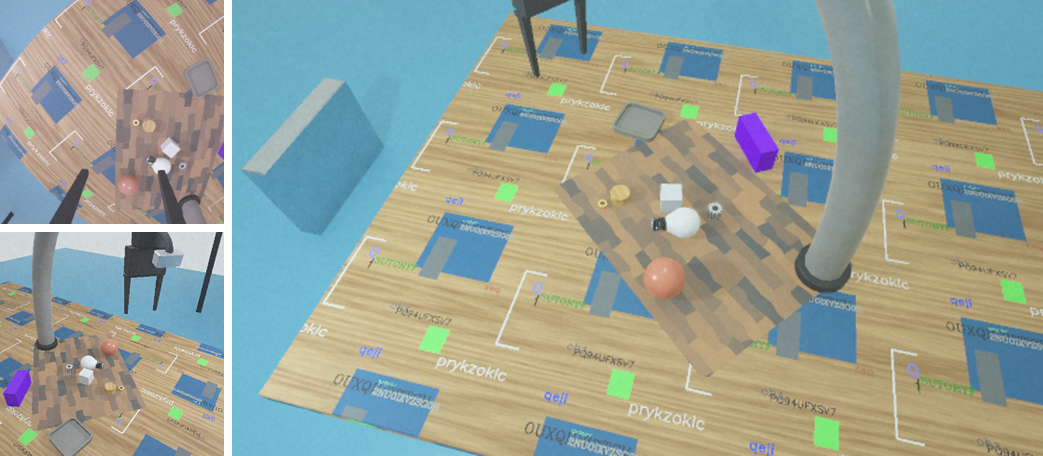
**Measure the straight-line distance from the spot at (158, 22) to the bulb seen at (158, 163).
1. 18.6cm
2. 40.1cm**
2

**Measure the straight-line distance from the spot at (213, 45) to the tray seen at (201, 78).
1. 24.0cm
2. 52.4cm
3. 5.1cm
4. 11.0cm**
4

**Measure the straight-line distance from the cube seen at (170, 147) to the ball seen at (128, 185).
1. 16.4cm
2. 4.6cm
3. 8.6cm**
1

**Measure the straight-line distance from the spot at (16, 220) to the gear seen at (181, 164).
1. 569.6cm
2. 274.9cm**
2

